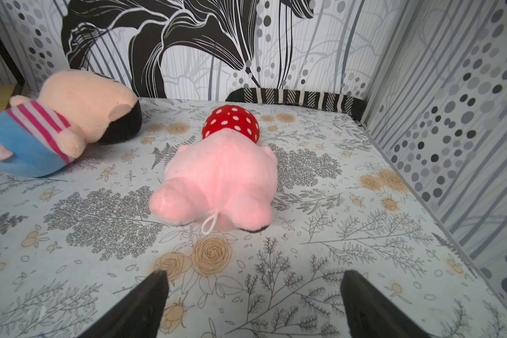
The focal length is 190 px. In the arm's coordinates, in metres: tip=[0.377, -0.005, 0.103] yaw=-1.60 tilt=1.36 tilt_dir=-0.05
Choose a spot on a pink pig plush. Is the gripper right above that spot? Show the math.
Pink pig plush: at (220, 178)
Going straight down, the gripper lands at: (246, 336)
Gap right in the picture ≈ -0.028 m
Gap up in the picture ≈ 0.076 m
Picture right, in the arm's axes = (cos(yaw), sin(yaw)) = (cos(-1.60), sin(-1.60)) = (-0.029, -1.000)
Picture up, in the arm's axes = (-sin(yaw), cos(yaw)) = (1.000, -0.029)
Move = gap right * picture right + gap up * picture up = -0.028 * (-0.029, -1.000) + 0.076 * (1.000, -0.029) = (0.077, 0.026) m
Goal = tip + move = (0.377, -0.005) + (0.077, 0.026) = (0.454, 0.021) m
Length of the move = sqrt(0.077^2 + 0.026^2) = 0.081 m
Lined up (within 0.02 m)? 0.081 >= 0.02, so no
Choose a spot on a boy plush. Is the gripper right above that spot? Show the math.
Boy plush: at (55, 126)
Going straight down, the gripper lands at: (246, 336)
Gap right in the picture ≈ -0.240 m
Gap up in the picture ≈ 0.168 m
Picture right, in the arm's axes = (cos(yaw), sin(yaw)) = (cos(-1.60), sin(-1.60)) = (-0.029, -1.000)
Picture up, in the arm's axes = (-sin(yaw), cos(yaw)) = (1.000, -0.029)
Move = gap right * picture right + gap up * picture up = -0.240 * (-0.029, -1.000) + 0.168 * (1.000, -0.029) = (0.175, 0.235) m
Goal = tip + move = (0.377, -0.005) + (0.175, 0.235) = (0.552, 0.230) m
Length of the move = sqrt(0.175^2 + 0.235^2) = 0.293 m
Lined up (within 0.02 m)? 0.293 >= 0.02, so no
